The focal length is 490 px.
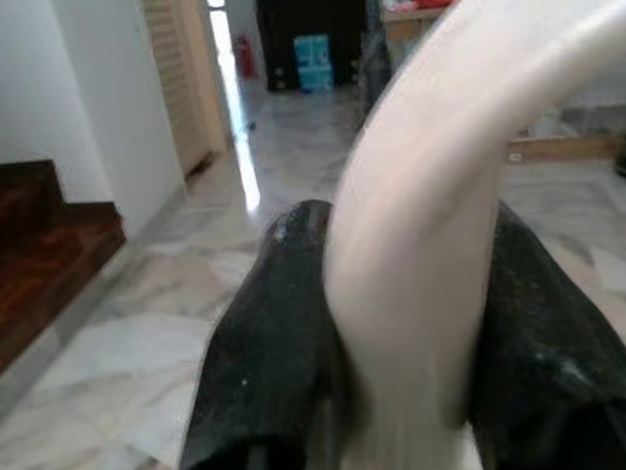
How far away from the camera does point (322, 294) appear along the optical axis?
6.3 centimetres

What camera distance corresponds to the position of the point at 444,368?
0.063 metres

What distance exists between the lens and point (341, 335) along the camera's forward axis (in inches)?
2.44

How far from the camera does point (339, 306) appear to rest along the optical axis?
61 millimetres

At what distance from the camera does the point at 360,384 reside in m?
0.065

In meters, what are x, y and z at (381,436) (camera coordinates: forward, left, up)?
(0.071, -0.010, -0.029)

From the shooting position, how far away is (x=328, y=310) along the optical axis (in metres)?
0.062

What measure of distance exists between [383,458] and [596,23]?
0.221 feet

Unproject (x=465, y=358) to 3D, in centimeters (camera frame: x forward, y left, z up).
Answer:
(6.3, -2.0, -1.6)

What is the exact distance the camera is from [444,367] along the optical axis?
63 mm

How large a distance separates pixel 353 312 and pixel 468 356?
0.017 m

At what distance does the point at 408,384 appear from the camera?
64 mm

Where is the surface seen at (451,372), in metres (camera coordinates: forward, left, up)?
(0.064, -0.018, -0.018)

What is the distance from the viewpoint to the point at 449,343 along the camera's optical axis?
0.199 ft
